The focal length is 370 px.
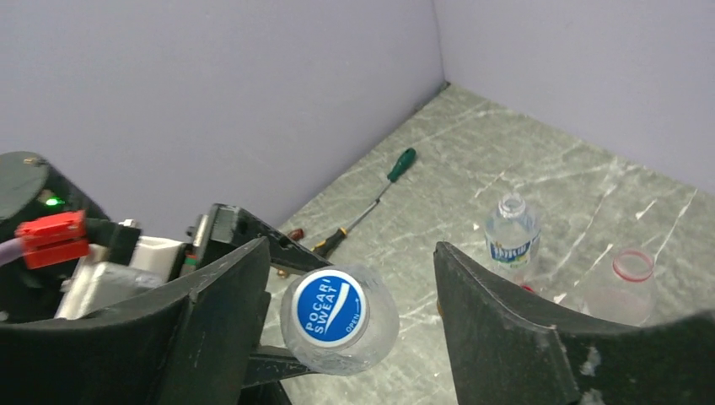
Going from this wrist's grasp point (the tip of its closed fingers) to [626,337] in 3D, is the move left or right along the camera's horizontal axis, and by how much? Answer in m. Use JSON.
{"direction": "right", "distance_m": 0.036}

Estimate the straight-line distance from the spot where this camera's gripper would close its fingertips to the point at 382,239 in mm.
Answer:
570

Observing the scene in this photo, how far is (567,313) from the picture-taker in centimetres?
7.5

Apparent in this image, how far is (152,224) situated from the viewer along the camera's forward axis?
2.219ft

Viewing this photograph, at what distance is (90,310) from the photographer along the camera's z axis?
12.9cm

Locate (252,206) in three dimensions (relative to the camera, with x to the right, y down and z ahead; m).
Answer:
(-0.240, 0.012, 0.785)

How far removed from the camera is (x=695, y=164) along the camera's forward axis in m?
0.55

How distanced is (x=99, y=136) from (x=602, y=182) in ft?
2.71

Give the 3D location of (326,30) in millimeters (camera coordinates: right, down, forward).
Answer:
(-70, -319, 685)

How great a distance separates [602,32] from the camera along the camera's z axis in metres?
0.54

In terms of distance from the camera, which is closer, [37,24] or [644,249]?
[37,24]

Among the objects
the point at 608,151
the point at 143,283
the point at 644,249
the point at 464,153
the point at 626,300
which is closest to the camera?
the point at 143,283

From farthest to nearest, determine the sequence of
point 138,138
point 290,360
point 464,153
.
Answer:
point 464,153
point 138,138
point 290,360

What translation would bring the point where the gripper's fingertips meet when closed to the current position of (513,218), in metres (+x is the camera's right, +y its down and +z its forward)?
(0.191, 0.004, 0.306)

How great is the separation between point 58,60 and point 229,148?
0.27 m

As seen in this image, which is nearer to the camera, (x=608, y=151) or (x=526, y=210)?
(x=526, y=210)

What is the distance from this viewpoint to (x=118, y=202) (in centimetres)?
62.0

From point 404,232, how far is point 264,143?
32.6 centimetres

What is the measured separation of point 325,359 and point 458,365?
0.06m

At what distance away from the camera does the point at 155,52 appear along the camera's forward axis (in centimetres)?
54.6

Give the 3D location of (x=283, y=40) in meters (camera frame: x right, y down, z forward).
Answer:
(-0.143, -0.285, 0.648)

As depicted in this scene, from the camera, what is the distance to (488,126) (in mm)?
790

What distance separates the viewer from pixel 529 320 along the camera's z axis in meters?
0.07

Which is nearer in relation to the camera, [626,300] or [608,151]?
[626,300]

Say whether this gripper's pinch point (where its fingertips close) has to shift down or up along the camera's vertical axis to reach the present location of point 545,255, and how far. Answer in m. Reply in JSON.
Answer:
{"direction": "down", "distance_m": 0.070}

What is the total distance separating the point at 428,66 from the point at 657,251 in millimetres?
595

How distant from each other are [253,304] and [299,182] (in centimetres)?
71.4
